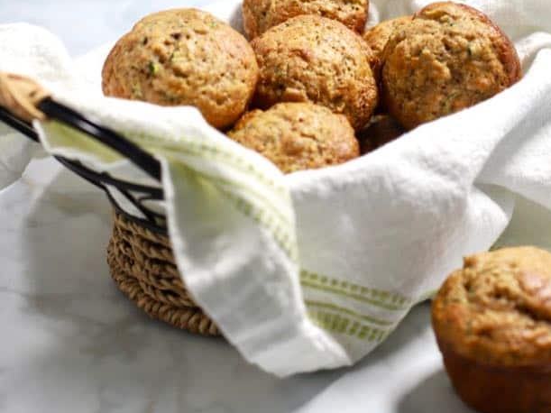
Input: Work out how far the golden brown muffin at x=517, y=331 is from the camera's viewpoint.
a. 25 inches b. 48 inches c. 95 inches d. 12 inches
Output: a. 25 inches
Input: depth from camera for the woven rattan basket base
a. 55 inches b. 27 inches
Output: b. 27 inches
Input: Give me the depth of the point at x=317, y=57.
a. 53 inches b. 16 inches c. 29 inches
Output: c. 29 inches
Input: Please verify whether the lens is less than 16 inches from the point at x=452, y=305.
a. Yes b. No
Output: b. No
Input: How far are the woven rattan basket base at x=152, y=277 and the golden brown muffin at x=517, y=331 from each other?
a. 13 inches b. 27 inches c. 7 inches d. 3 inches
Output: c. 7 inches
Input: Need depth of the point at x=275, y=217 from the camera.
a. 25 inches b. 51 inches c. 106 inches
Output: a. 25 inches
Input: Say whether the point at x=68, y=364 is located less than 20 inches from the camera that shot this.
a. No b. Yes
Output: a. No
Input: Could you work out the distance between the point at x=452, y=305 and the point at x=317, y=57?
a. 3 inches b. 6 inches
Output: b. 6 inches
